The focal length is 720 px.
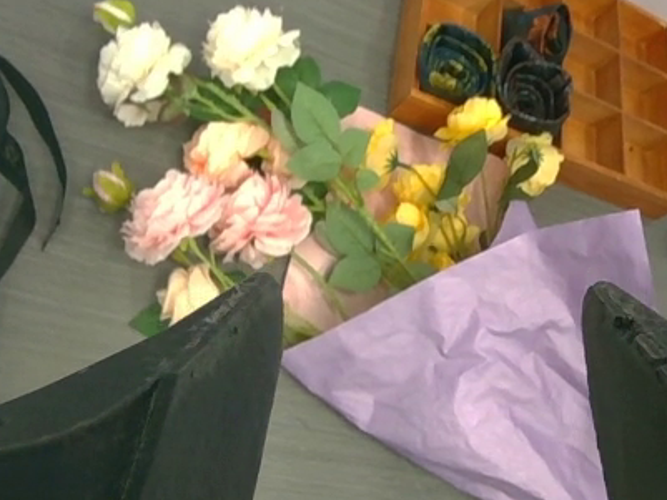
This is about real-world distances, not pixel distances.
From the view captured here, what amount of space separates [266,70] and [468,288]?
8.99 inches

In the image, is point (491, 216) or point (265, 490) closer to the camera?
point (265, 490)

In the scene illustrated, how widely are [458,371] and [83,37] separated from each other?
1.294 feet

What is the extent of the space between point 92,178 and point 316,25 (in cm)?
25.5

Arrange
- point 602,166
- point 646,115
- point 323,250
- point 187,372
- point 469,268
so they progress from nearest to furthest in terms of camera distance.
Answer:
point 187,372 → point 469,268 → point 323,250 → point 602,166 → point 646,115

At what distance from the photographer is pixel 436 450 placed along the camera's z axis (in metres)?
0.551

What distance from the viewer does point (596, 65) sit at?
31.21 inches

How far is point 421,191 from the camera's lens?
0.601m

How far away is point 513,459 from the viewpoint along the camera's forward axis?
0.567 m

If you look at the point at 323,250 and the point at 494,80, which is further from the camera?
the point at 494,80

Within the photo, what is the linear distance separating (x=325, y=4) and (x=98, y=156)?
266 mm

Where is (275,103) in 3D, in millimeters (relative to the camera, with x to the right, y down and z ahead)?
(-44, -114, 566)

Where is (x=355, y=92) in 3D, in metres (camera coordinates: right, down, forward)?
(0.019, -0.128, 0.577)

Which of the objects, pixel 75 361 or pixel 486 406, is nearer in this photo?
pixel 75 361

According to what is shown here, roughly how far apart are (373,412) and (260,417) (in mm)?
427

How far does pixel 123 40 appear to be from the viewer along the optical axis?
52.5 centimetres

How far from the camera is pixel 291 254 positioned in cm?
58.7

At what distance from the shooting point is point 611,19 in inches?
31.93

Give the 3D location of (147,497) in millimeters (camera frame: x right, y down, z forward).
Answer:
(-20, 28, 86)

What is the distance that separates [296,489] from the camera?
0.538 meters

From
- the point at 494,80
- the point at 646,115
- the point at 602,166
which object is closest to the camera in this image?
the point at 494,80

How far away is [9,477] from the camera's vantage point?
6.0cm

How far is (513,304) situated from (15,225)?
0.367m
